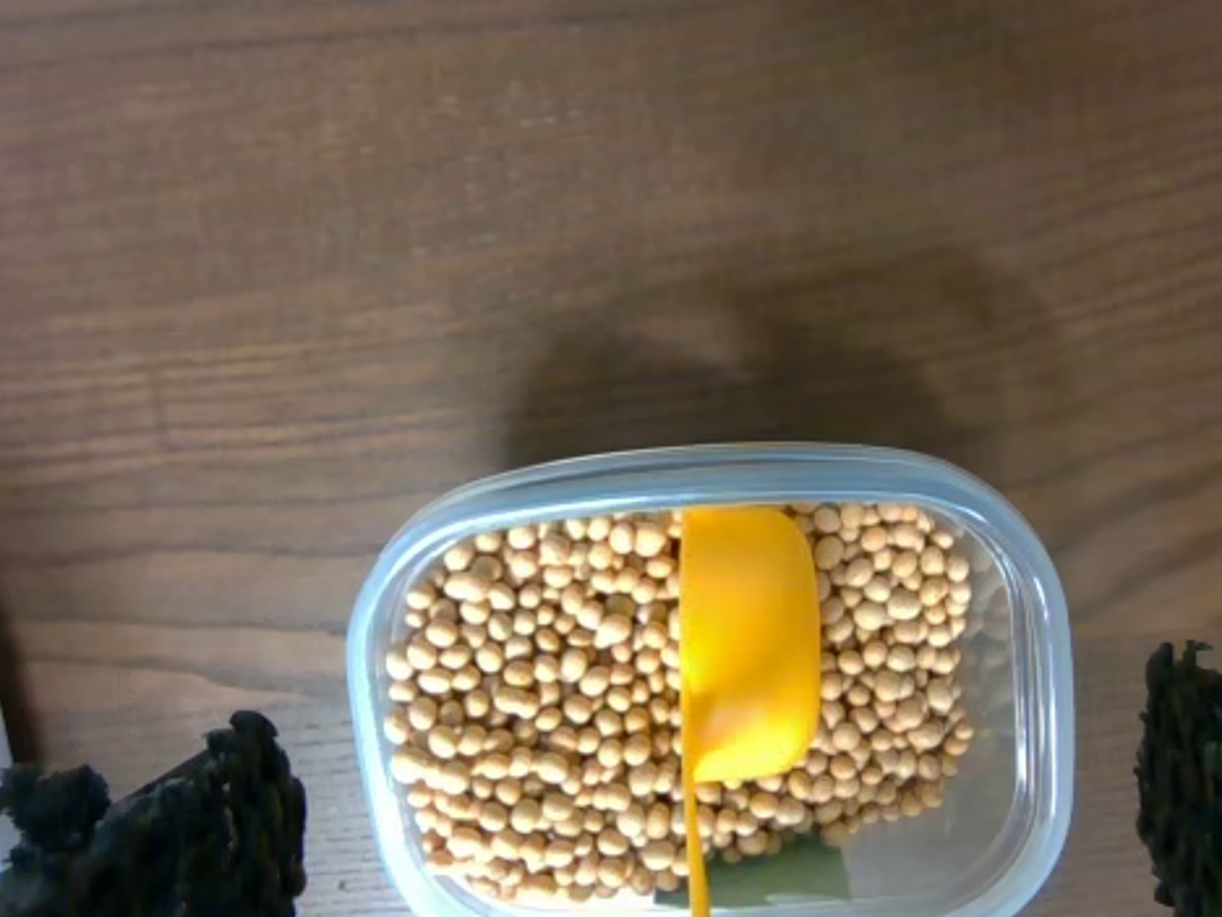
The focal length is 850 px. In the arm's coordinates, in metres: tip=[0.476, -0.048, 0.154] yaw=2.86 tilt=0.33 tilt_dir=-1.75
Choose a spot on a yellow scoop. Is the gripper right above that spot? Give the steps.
Yellow scoop: pixel (745, 638)
Where the gripper would land: (704, 571)
Gap right in the picture ≈ 0.010 m
Gap up in the picture ≈ -0.016 m
Picture right, in the arm's axes = (cos(yaw), sin(yaw)) = (cos(2.86), sin(2.86)) = (-0.961, 0.278)
Picture up, in the arm's axes = (-sin(yaw), cos(yaw)) = (-0.278, -0.961)
Move = gap right × picture right + gap up × picture up = 0.010 × (-0.961, 0.278) + (-0.016) × (-0.278, -0.961) = (-0.005, 0.018) m
Goal = tip + move = (0.476, -0.048) + (-0.005, 0.018) = (0.471, -0.030) m
Length of the move = √((-0.005)² + 0.018²) = 0.019 m
Lined up (within 0.02 m)? 0.019 < 0.02, so yes
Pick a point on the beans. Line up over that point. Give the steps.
Beans: pixel (539, 704)
Where the gripper would land: (704, 571)
Gap right in the picture ≈ -0.039 m
Gap up in the picture ≈ -0.033 m
Picture right, in the arm's axes = (cos(yaw), sin(yaw)) = (cos(2.86), sin(2.86)) = (-0.961, 0.278)
Picture up, in the arm's axes = (-sin(yaw), cos(yaw)) = (-0.278, -0.961)
Move = gap right × picture right + gap up × picture up = -0.039 × (-0.961, 0.278) + (-0.033) × (-0.278, -0.961) = (0.047, 0.021) m
Goal = tip + move = (0.476, -0.048) + (0.047, 0.021) = (0.523, -0.027) m
Length of the move = √(0.047² + 0.021²) = 0.051 m
Lined up before the move (within 0.02 m)? 0.051 ≥ 0.02, so no
